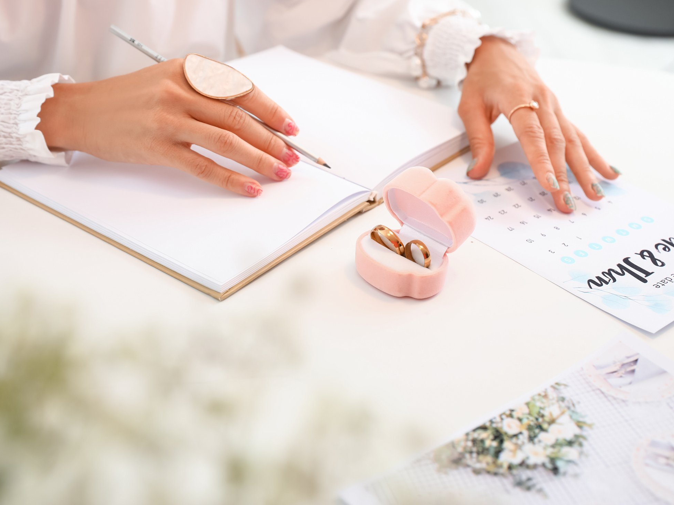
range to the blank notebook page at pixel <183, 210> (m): 0.584
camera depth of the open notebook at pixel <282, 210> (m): 0.581
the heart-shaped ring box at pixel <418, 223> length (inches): 2.9
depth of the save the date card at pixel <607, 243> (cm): 59.1
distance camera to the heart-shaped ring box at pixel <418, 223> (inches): 21.9
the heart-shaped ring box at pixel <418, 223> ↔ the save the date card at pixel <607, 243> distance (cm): 13.0
